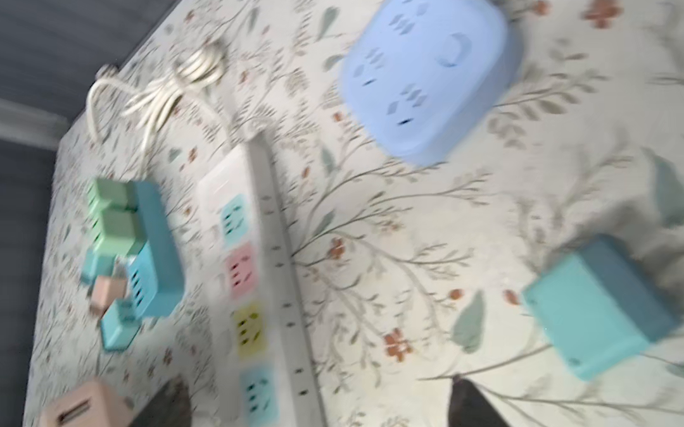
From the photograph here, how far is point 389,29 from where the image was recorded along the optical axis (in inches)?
10.62

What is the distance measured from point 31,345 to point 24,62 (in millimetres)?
470

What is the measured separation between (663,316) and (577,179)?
0.070m

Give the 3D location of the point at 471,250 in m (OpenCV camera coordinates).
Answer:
(0.072, 0.018, 0.251)

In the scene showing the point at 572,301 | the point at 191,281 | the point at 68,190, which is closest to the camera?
the point at 572,301

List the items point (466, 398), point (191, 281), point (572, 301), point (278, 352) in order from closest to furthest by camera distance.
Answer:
point (466, 398) → point (572, 301) → point (278, 352) → point (191, 281)

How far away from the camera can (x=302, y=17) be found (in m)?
0.376

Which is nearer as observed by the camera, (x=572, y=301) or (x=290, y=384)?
(x=572, y=301)

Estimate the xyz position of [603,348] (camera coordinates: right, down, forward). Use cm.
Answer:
(10.4, 4.9, 18.4)

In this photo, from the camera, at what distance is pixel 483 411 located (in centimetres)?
8.8

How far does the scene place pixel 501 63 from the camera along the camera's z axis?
8.89 inches

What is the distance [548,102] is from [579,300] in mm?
99

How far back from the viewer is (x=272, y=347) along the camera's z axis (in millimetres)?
306

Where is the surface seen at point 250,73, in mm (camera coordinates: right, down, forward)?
(-95, -135, 420)

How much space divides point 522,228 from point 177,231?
1.205ft

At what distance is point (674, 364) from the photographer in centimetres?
19.1

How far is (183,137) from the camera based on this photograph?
19.44 inches

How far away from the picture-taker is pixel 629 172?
20.5cm

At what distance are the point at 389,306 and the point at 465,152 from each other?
0.336 feet

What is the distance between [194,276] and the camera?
1.435 ft

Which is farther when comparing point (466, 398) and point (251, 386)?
point (251, 386)

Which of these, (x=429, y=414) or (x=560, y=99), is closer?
(x=560, y=99)

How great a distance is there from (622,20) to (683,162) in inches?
2.84
